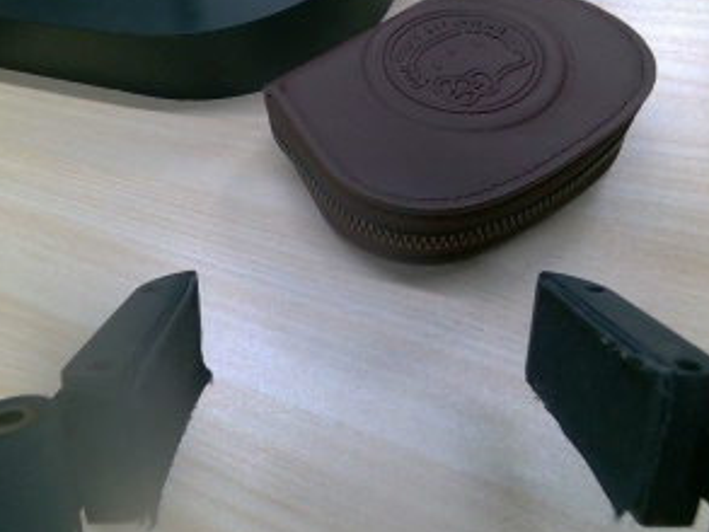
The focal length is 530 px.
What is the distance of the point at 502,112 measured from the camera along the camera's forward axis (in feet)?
0.491

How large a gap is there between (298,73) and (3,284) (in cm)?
11.9

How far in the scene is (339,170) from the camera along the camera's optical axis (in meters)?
0.143

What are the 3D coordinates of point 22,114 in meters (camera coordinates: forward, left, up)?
(0.210, 0.138, 0.063)

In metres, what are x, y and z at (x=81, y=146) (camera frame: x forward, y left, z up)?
(0.196, 0.106, 0.046)

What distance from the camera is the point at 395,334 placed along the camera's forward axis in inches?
5.76

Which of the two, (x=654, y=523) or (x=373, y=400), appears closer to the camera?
(x=654, y=523)

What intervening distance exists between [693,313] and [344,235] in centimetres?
9.6

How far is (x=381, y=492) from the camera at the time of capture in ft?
0.411

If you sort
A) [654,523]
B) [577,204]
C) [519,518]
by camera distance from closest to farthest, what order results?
1. [654,523]
2. [519,518]
3. [577,204]

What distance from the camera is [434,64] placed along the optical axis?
0.161 metres

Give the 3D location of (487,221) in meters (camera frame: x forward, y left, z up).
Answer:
(0.141, -0.035, 0.012)

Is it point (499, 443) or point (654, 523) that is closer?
point (654, 523)

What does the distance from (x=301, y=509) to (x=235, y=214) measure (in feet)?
0.307

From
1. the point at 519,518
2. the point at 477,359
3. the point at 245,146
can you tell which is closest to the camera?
the point at 519,518

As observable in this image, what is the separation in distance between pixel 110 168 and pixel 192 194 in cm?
3.8

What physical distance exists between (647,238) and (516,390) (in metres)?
0.062

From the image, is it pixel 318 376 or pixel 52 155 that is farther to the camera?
pixel 52 155

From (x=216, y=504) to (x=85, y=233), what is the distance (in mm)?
103

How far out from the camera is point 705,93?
0.183m

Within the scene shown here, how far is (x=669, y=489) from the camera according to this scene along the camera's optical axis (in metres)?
0.071

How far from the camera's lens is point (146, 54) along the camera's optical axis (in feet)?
0.621

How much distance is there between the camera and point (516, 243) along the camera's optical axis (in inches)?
6.25
